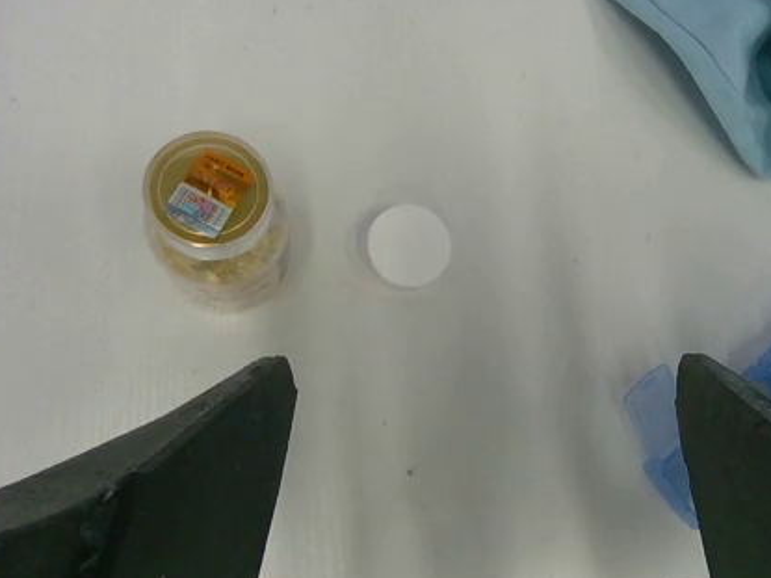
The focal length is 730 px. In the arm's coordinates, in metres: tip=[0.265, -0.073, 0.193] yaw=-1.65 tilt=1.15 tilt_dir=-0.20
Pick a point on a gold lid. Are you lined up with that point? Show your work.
Gold lid: pixel (177, 157)
Spot straight below the gripper: (382, 420)
Error right in the picture ≈ -0.077 m
Error up in the picture ≈ 0.075 m
Picture right, in the arm's axes = (cos(yaw), sin(yaw)) = (cos(-1.65), sin(-1.65)) = (-0.079, -0.997)
Picture up, in the arm's axes = (-sin(yaw), cos(yaw)) = (0.997, -0.079)
Move = error right × picture right + error up × picture up = -0.077 × (-0.079, -0.997) + 0.075 × (0.997, -0.079) = (0.081, 0.071) m
Goal = tip + move = (0.265, -0.073) + (0.081, 0.071) = (0.346, -0.002) m
Distance to move = √(0.081² + 0.071²) = 0.108 m
Lined up (within 0.02 m)? 0.108 ≥ 0.02, so no
